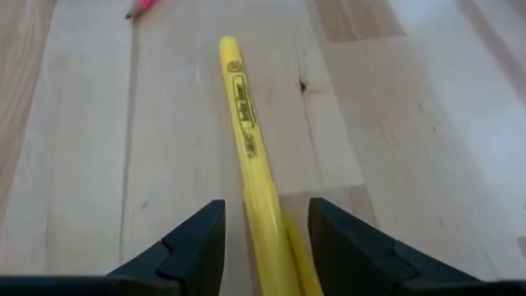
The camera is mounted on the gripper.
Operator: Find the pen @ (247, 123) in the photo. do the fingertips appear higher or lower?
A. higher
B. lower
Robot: B
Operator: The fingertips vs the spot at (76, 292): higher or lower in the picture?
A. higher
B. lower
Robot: A
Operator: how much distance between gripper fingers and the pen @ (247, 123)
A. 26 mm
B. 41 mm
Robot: B
